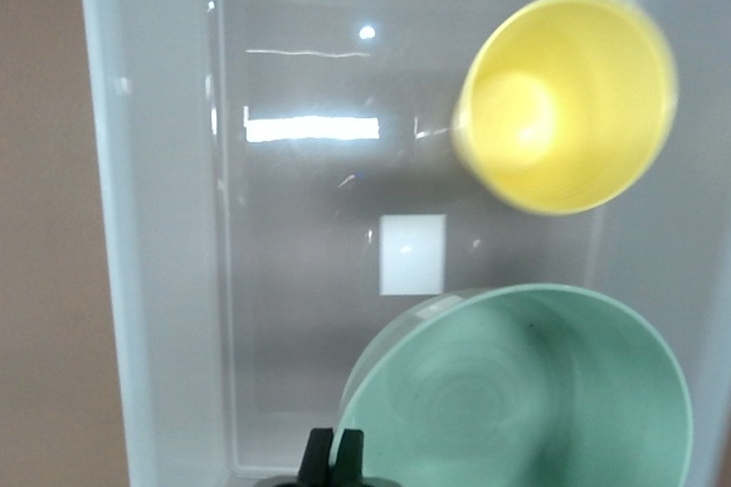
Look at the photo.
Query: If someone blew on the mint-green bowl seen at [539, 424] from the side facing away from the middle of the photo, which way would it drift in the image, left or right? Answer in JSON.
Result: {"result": "left"}
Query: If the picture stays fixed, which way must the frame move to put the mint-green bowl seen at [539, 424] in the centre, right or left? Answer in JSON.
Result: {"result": "right"}
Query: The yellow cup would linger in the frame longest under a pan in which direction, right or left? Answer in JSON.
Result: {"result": "right"}
